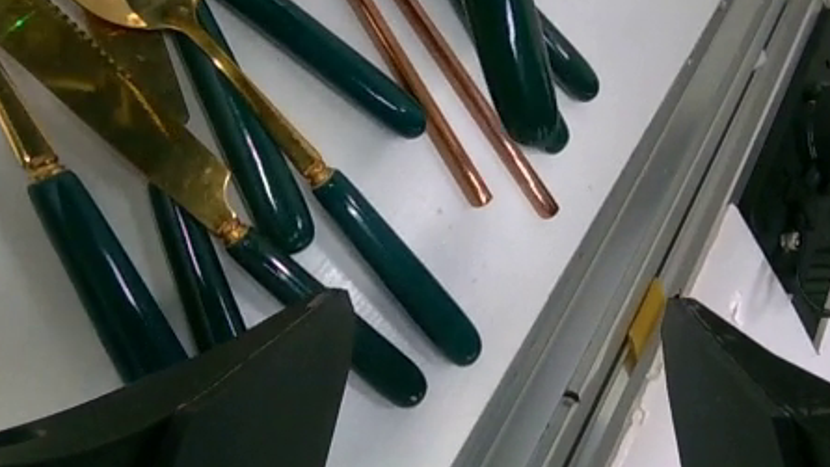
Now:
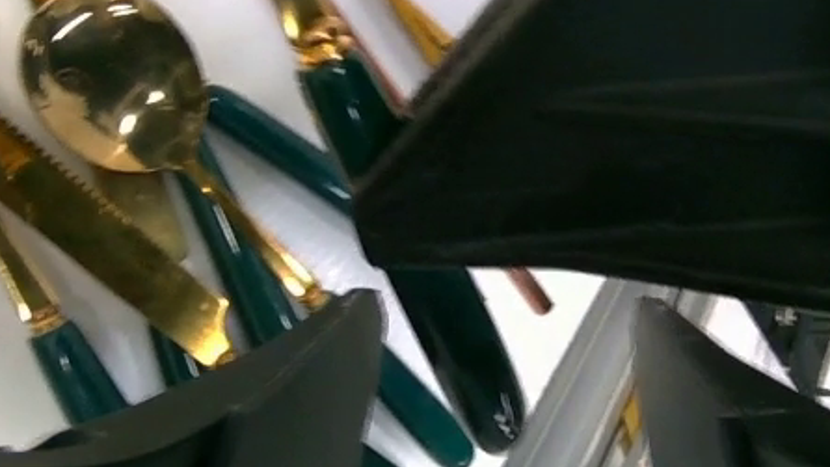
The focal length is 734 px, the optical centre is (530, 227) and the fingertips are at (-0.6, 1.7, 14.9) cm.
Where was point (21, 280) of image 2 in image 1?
[19, 125]
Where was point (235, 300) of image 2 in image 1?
[237, 167]
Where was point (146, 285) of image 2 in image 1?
[146, 140]
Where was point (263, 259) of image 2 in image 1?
[265, 127]
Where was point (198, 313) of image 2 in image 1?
[199, 176]
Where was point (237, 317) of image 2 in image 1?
[239, 183]
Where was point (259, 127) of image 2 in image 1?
out of view
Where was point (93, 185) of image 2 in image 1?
[91, 37]
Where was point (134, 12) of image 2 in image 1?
out of view
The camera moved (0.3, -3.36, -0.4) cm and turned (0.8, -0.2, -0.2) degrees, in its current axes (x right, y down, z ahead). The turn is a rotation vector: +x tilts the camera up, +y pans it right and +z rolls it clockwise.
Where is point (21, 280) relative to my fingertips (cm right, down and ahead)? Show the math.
Match in image 1: (19, 125)
Lens distortion: small
Corrected for the turn = (19, 125) rotated by (-0.8, 0.2, 0.2) degrees = (24, 134)
Parallax in y = 134 - 280 = -146 px
Pixels from centre = 134 - 227 = -93 px
Depth = (focal length × move down - pixels from centre × move ahead) / parallax = (734 × (-3.36) - (-93) × (-0.4)) / (-146) = (-2466.24 - 37.2) / (-146) = -2503.44 / (-146) = 17.1 cm
Right of the camera ≈ -12.0 cm
Down from the camera ≈ 1.2 cm
From the fingertips = (right, down, depth) - fingertips = (-12.0, 1.2, 17.1) - (-0.6, 1.7, 14.9) = (-11.4, -0.5, 2.2) cm
Between the fingers? no
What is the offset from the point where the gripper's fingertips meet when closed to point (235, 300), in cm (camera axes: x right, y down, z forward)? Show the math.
Match in image 1: (237, 167)
Lens distortion: small
Corrected for the turn = (237, 167) rotated by (-0.8, 0.2, 0.2) degrees = (240, 176)
Parallax in y = 176 - 300 = -124 px
Pixels from centre = 176 - 227 = -51 px
Depth = (focal length × move down - pixels from centre × move ahead) / parallax = (734 × (-3.36) - (-51) × (-0.4)) / (-124) = (-2466.24 - 20.4) / (-124) = -2486.64 / (-124) = 20.1 cm
Right of the camera = (x - centre x) × depth / focal length = (235 - 530) × 20.1 / 734 = -8.1 cm
Down from the camera = (y - centre y) × depth / focal length = (300 - 227) × 20.1 / 734 = 2.0 cm
From the fingertips = (right, down, depth) - fingertips = (-8.1, 2.0, 20.1) - (-0.6, 1.7, 14.9) = (-7.5, 0.3, 5.2) cm
Between the fingers? no
